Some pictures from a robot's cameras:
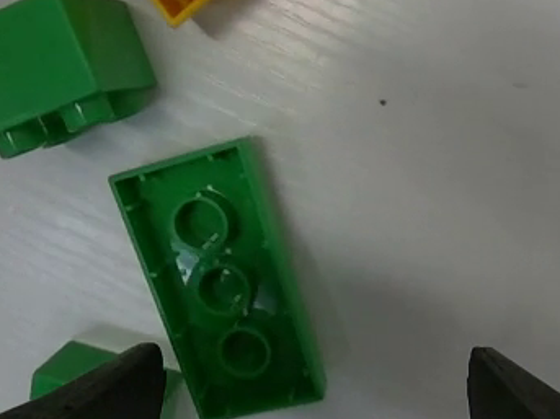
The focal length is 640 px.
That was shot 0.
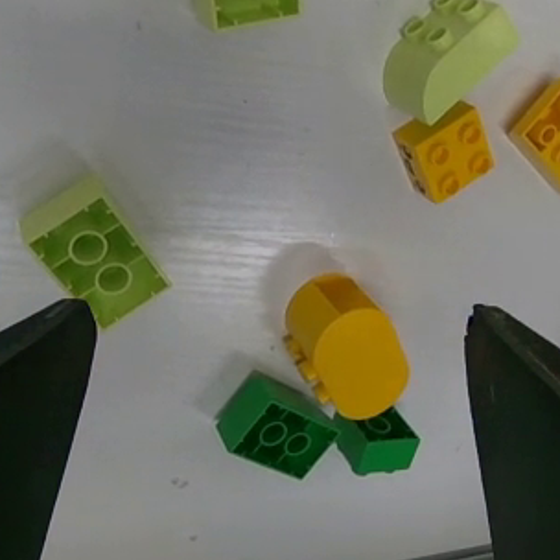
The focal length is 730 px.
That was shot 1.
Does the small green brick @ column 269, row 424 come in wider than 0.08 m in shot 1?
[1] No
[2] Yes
1

